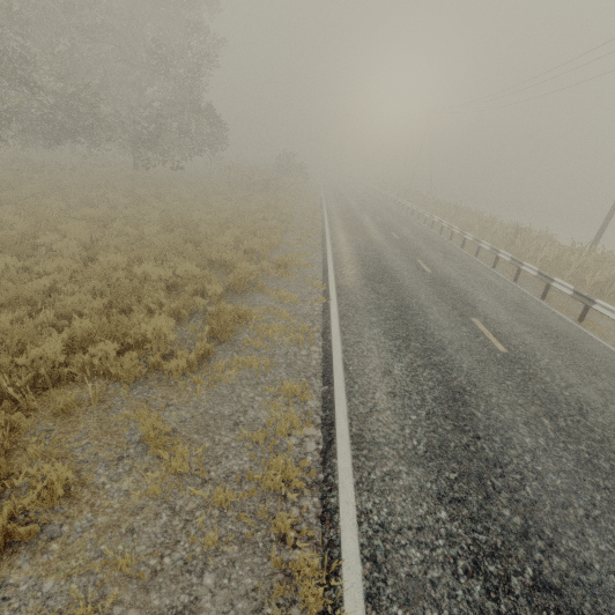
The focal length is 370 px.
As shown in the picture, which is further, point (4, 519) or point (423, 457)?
point (423, 457)

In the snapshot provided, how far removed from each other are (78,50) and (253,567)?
2734 centimetres

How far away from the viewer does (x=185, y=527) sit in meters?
3.58

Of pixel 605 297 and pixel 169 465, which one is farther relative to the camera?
pixel 605 297

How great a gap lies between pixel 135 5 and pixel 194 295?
25.8 m

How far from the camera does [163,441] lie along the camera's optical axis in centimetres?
434

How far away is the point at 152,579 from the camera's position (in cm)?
312

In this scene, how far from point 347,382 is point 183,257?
7.15m

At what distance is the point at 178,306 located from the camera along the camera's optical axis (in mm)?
7527

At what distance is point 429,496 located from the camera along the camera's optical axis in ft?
13.7

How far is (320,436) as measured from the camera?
16.4 feet

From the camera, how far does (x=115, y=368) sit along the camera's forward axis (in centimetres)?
521

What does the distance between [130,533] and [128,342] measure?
3461 mm

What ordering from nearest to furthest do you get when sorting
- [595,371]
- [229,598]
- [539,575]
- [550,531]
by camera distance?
[229,598] → [539,575] → [550,531] → [595,371]

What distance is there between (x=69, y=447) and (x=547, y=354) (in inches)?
354

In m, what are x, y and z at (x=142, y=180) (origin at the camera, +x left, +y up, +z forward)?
(10.74, 8.24, 23.73)

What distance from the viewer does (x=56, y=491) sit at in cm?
339

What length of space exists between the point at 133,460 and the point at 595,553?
4930 mm

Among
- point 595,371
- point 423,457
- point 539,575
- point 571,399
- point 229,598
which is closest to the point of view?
point 229,598

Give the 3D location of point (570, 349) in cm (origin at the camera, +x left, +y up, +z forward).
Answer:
(-617, -99, 884)

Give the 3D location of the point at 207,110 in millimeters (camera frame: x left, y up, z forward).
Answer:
(6428, 12629, 23382)

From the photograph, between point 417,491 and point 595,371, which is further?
point 595,371
